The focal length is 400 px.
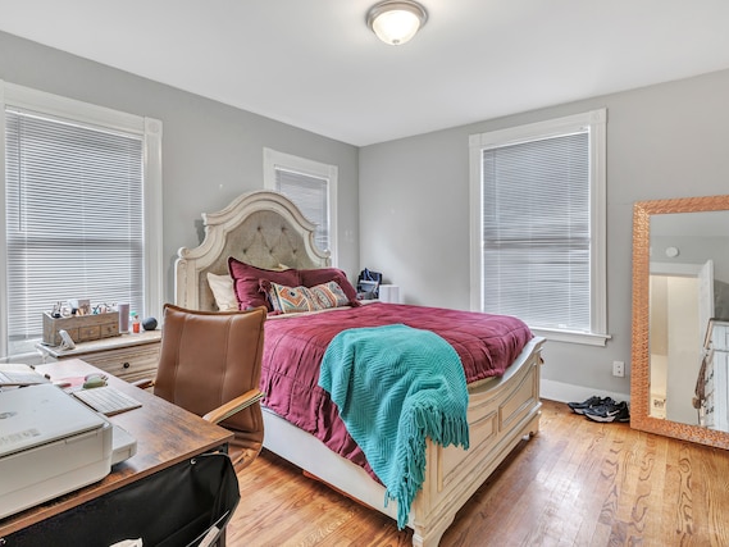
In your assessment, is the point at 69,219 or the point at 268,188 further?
the point at 268,188

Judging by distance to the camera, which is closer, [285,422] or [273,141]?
[285,422]

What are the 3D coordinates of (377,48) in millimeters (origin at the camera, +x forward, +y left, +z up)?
(2475, -80, 1389)

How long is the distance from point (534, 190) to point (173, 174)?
9.93ft

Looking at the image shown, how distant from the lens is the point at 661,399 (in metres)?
2.89

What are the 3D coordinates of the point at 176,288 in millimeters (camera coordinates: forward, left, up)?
(2947, 1382, -113)

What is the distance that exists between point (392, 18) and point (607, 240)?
2.41 meters

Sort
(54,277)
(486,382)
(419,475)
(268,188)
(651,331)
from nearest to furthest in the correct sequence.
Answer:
1. (419,475)
2. (486,382)
3. (54,277)
4. (651,331)
5. (268,188)

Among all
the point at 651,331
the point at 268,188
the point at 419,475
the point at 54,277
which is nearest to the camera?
the point at 419,475

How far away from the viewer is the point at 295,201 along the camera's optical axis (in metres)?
4.07

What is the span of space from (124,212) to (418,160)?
2.80 metres

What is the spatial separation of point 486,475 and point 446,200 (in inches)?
106

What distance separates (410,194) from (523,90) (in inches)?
61.0

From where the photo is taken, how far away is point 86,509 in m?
0.81

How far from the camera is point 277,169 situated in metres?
3.86

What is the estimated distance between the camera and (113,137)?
2760 millimetres

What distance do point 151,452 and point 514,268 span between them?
11.2 feet

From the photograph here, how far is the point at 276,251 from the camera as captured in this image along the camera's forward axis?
3.61 meters

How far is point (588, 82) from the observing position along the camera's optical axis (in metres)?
2.97

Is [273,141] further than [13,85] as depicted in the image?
Yes

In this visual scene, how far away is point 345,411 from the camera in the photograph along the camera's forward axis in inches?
71.5

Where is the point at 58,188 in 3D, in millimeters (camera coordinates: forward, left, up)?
(2519, 1921, 530)

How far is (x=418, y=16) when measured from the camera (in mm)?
2075
